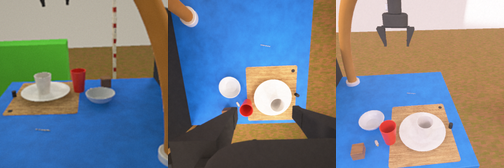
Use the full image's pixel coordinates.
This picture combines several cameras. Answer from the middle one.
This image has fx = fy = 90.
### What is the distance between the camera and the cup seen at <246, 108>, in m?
Roughly 0.519 meters.

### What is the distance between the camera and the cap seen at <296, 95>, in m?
Roughly 0.501 meters.

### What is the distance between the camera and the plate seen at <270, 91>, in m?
Roughly 0.524 meters.

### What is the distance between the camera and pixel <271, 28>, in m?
Roughly 0.469 meters.

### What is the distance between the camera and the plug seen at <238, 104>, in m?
Roughly 0.544 meters.

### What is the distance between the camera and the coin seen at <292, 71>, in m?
Roughly 0.502 meters.

